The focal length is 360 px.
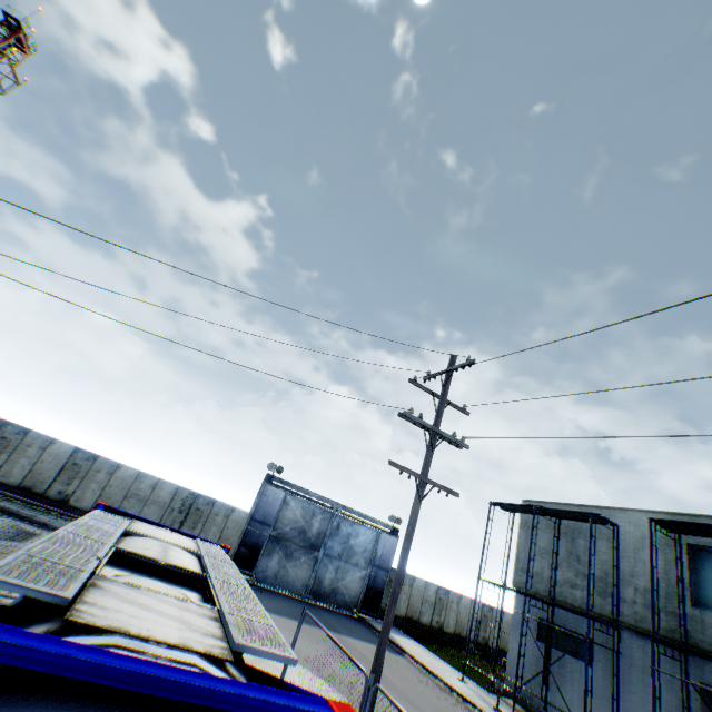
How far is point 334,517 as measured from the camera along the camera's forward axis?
26.2 metres

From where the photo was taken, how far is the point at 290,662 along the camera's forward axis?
3332mm

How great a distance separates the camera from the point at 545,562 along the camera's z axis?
20.2 metres

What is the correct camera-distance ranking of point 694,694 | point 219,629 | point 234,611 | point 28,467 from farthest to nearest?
1. point 28,467
2. point 694,694
3. point 234,611
4. point 219,629

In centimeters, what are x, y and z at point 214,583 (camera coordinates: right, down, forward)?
(-192, 308, 482)

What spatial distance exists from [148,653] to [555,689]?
23.0m

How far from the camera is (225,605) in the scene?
4062 millimetres

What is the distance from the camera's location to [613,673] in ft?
48.4

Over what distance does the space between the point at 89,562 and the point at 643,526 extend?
72.6ft

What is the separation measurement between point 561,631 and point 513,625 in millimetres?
2806

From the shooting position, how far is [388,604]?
8.16 metres

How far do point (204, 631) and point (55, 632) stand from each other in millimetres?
1148

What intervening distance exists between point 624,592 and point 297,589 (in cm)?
1854

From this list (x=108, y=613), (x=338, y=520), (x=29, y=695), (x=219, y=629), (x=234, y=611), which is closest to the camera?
(x=29, y=695)

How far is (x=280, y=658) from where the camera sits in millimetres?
3307

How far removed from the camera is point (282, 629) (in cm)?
1573

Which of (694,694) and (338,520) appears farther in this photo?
(338,520)

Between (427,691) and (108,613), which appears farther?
(427,691)

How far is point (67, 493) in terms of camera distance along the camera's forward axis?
788 inches

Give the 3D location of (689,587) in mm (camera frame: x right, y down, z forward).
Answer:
(13842, 9636, 14789)

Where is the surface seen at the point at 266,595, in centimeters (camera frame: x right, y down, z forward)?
(-518, 1386, 2058)

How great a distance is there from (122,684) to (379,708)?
1371cm
